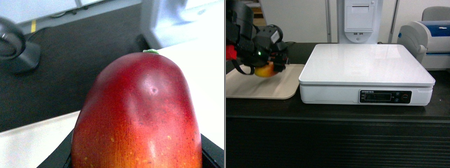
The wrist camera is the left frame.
> Estimate the camera's range to the point at 91,120.
6.6 centimeters
> Estimate the distance from the camera to the point at 115,71.
7.5 centimeters
> Camera distance of the point at 125,88?
6.7 centimeters
> What's the distance to the point at 148,77 from the camera position?
7.0 centimeters
> i need the depth for the point at 149,43
36.2 centimeters
> What's the 3D distance the point at 149,43 to the point at 91,120?
33.8 centimeters
> Relative to the camera, is the point at 154,75 nearer than the point at 198,18? Write 1 for yes and 0 for no.
1
